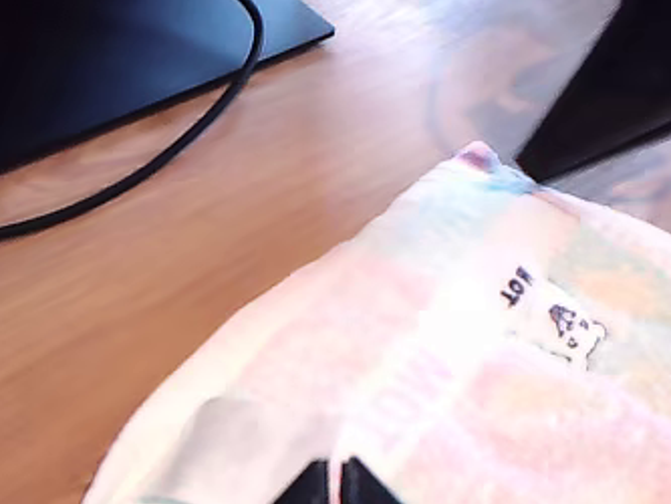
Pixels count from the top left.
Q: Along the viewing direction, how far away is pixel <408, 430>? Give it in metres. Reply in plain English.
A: Looks like 0.261 metres.
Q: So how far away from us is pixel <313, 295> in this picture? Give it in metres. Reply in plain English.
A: It's 0.281 metres away.
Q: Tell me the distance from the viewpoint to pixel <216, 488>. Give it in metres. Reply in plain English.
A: I'd estimate 0.236 metres.
